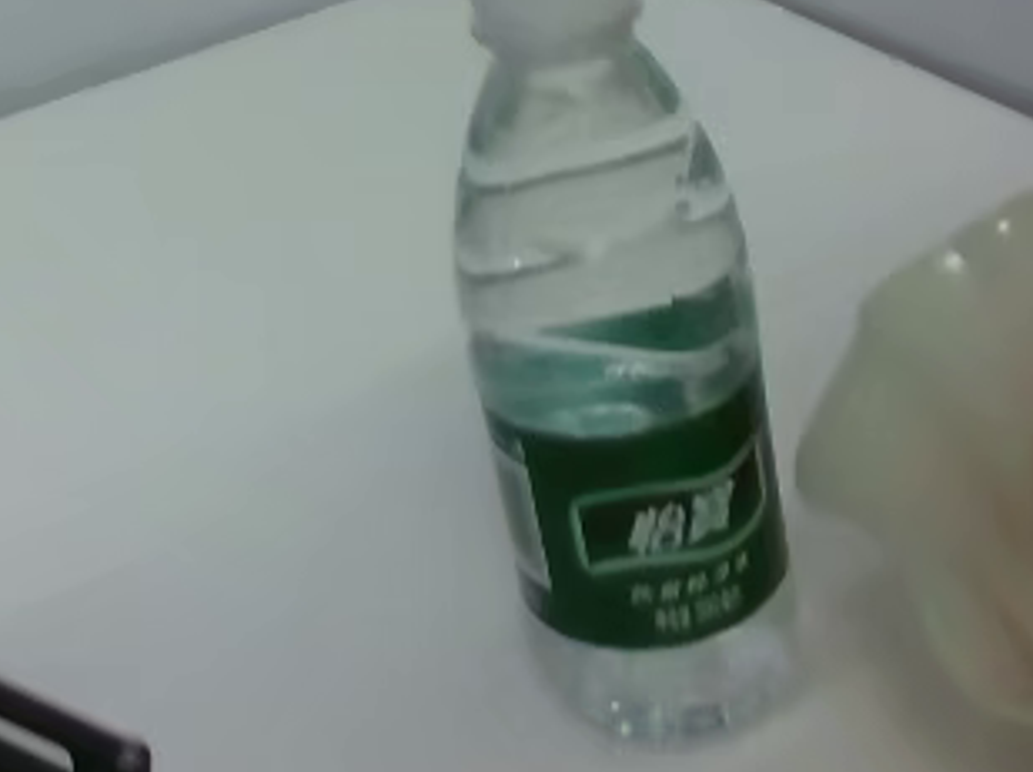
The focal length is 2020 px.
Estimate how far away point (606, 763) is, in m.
0.436
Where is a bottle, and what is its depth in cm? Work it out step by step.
Position in the image: (603, 252)
Edge pixels: (472, 347), (752, 297)
Span in the image = sqrt((752 - 472)^2 + (347 - 297)^2) = 284 px
Physical span ≈ 5.6 cm
Distance from the camera = focal length * physical span / span in the image = 2020 * 5.6 / 284 = 39.8 cm
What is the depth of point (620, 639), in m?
0.412
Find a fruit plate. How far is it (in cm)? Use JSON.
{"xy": [931, 436], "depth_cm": 44.9}
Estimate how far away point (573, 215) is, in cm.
38.4
